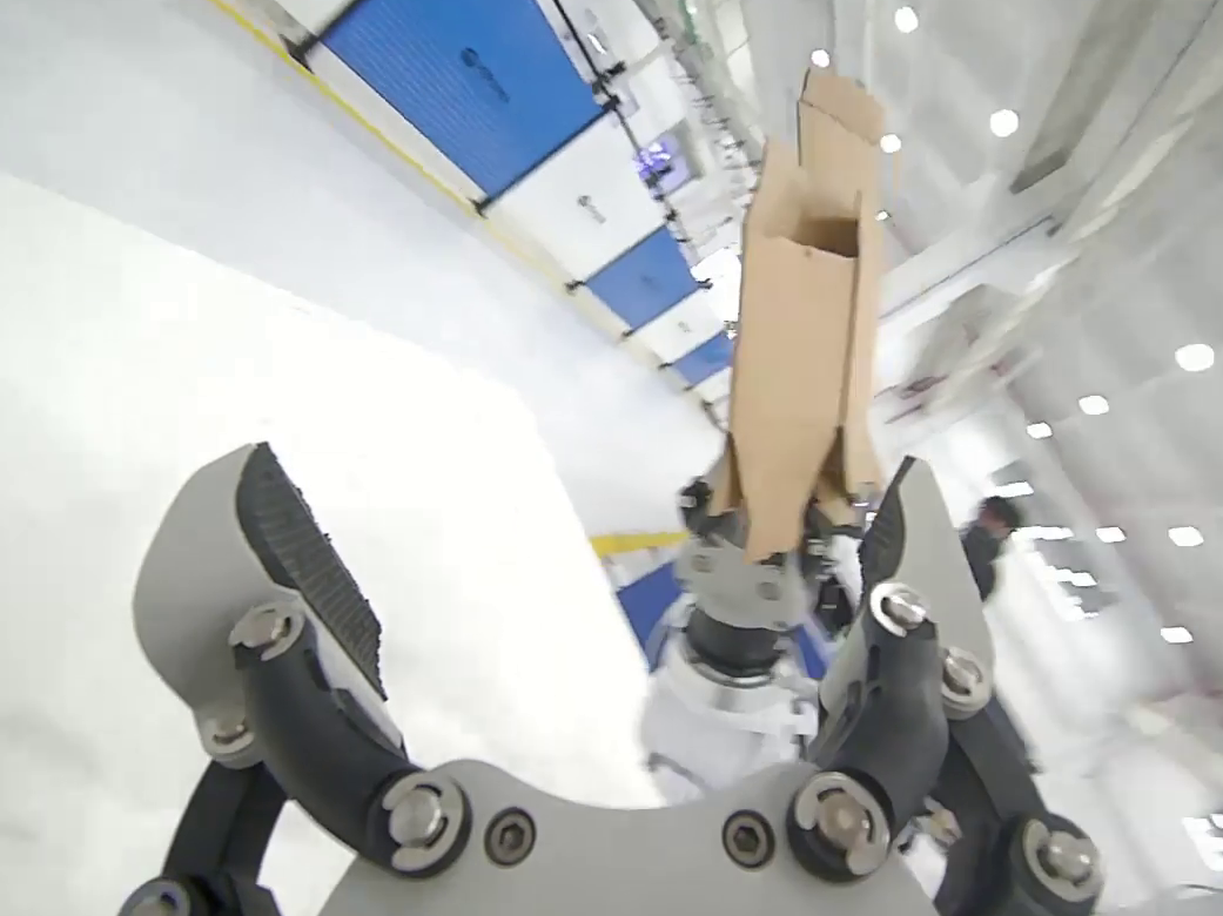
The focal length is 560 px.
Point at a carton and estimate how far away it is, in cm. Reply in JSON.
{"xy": [795, 364], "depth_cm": 23.9}
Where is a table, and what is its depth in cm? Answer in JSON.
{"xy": [129, 399], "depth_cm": 30.1}
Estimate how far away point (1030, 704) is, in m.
5.85
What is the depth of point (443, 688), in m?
0.40
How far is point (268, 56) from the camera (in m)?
2.21
